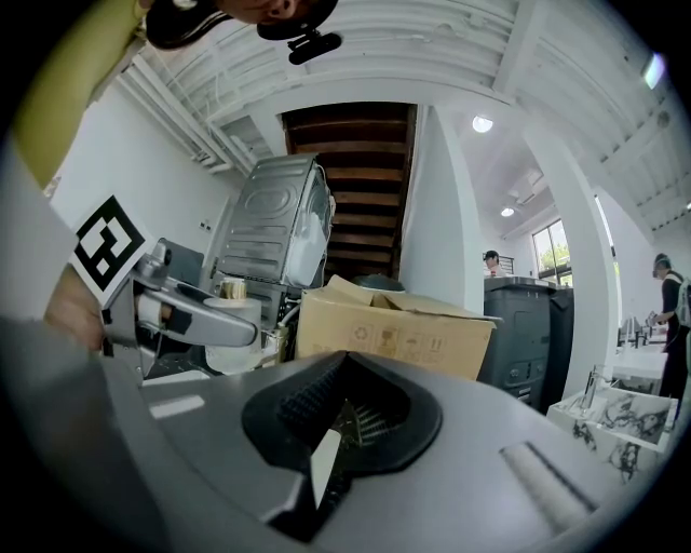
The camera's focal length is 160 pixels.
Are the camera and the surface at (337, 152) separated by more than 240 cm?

No.

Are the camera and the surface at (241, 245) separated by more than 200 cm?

No.

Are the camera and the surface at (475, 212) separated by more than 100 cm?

No.

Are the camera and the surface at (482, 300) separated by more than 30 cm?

Yes.

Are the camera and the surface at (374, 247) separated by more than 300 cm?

No.

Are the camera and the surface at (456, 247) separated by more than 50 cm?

Yes.

